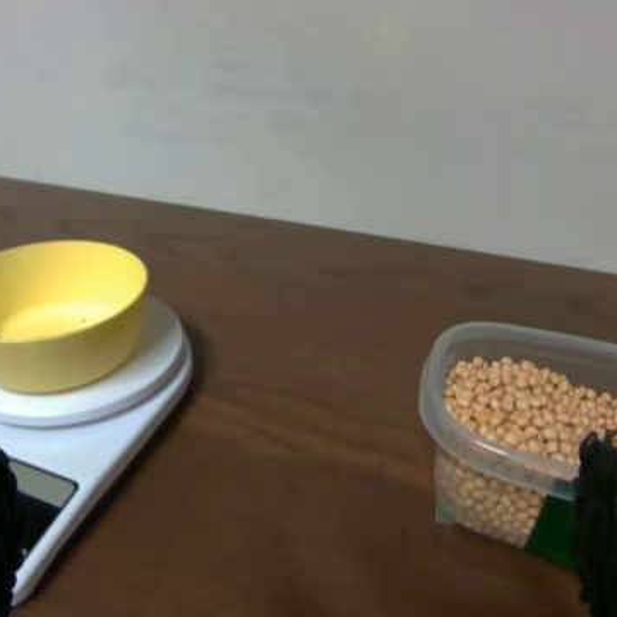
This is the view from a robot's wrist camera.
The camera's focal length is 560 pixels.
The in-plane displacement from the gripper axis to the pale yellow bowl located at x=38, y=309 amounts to 167 millimetres left and 85 millimetres down.
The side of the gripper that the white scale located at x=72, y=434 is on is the left.
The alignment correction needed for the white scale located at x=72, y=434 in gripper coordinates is 120 millimetres left and 122 millimetres down.
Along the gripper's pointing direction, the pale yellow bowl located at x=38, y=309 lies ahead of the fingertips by 262 millimetres.
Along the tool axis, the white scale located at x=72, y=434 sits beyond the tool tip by 178 millimetres.
